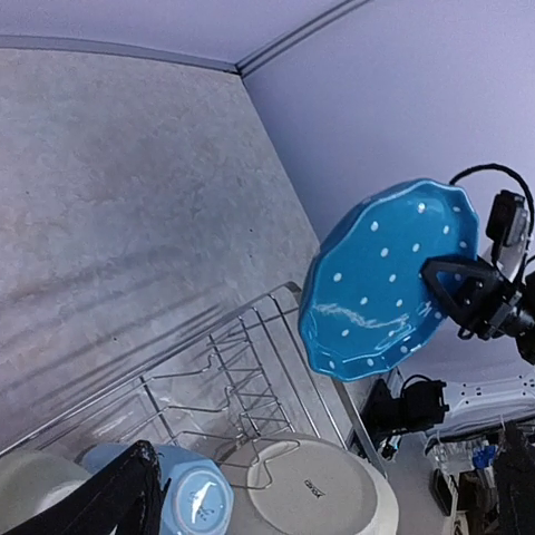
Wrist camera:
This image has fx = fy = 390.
Relative to my fingertips, how far to the side is the blue plate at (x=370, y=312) (cm)?
=> Right by 4.2 centimetres
To center the gripper on the rack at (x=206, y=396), go left or right?
=> Left
By how much should the gripper move forward to bring its tips level with the rack (cm)?
=> 25.1 centimetres
Is the blue plate still farther away than 50 centimetres along the line the tool tip is pointing? Yes or no?
=> No
